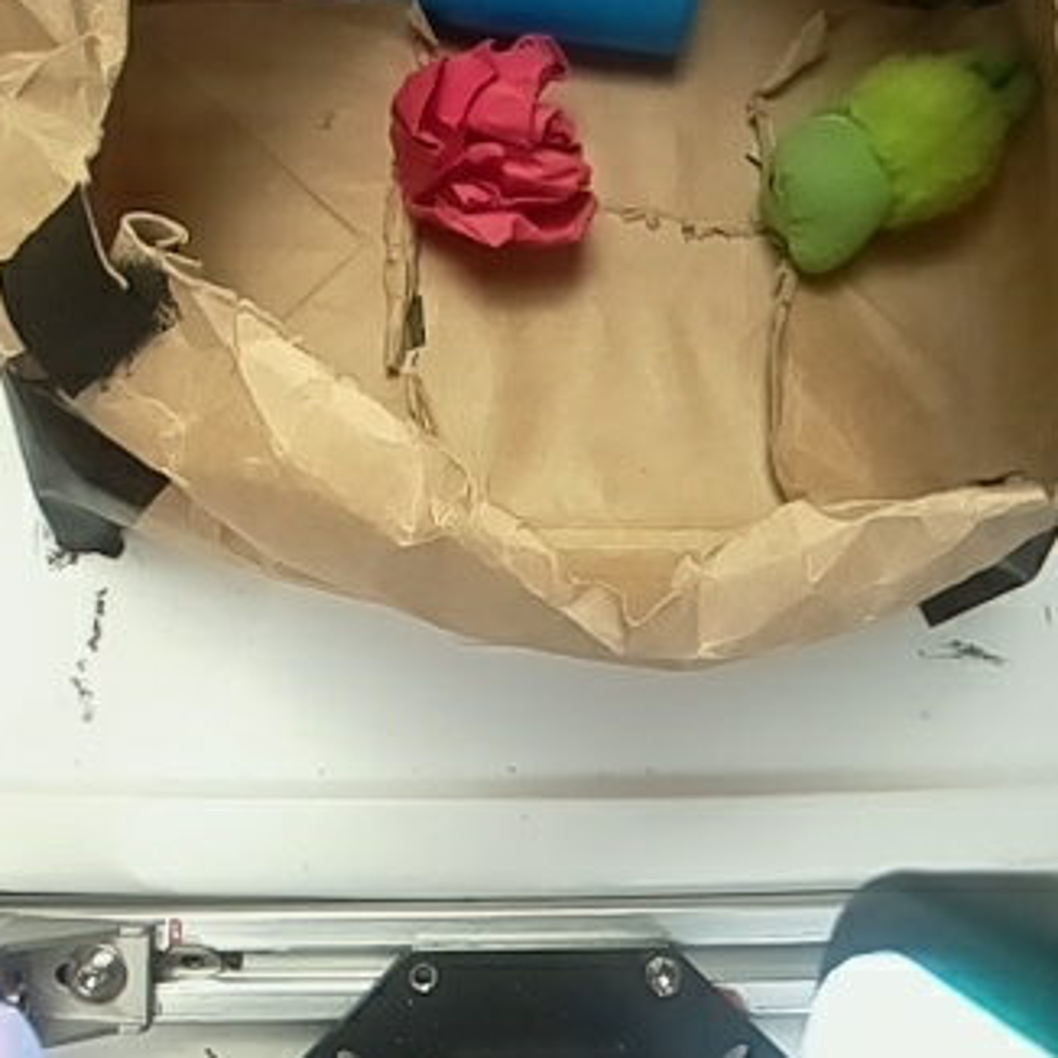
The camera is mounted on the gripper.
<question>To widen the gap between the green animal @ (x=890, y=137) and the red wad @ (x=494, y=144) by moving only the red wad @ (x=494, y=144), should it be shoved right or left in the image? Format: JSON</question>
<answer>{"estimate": "left"}</answer>
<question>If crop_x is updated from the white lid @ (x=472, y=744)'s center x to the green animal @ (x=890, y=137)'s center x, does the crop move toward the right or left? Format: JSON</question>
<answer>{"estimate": "right"}</answer>
